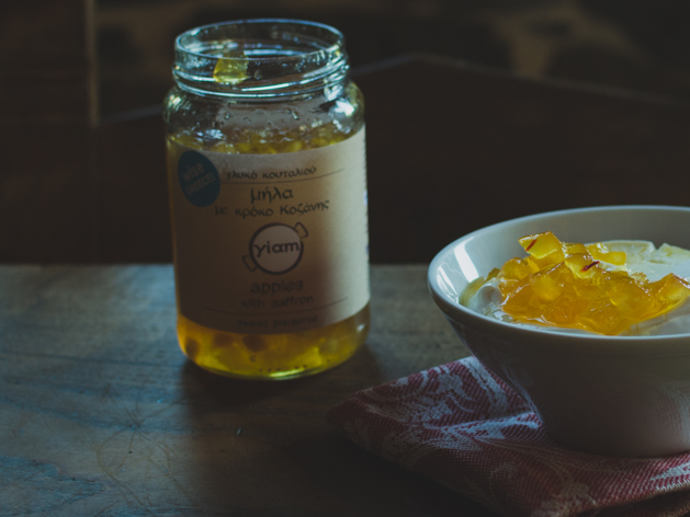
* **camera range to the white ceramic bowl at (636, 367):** 44.8 cm.
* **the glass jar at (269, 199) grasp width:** 6.8 cm.
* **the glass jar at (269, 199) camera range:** 51.9 cm.
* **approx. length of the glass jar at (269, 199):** 12.6 cm.
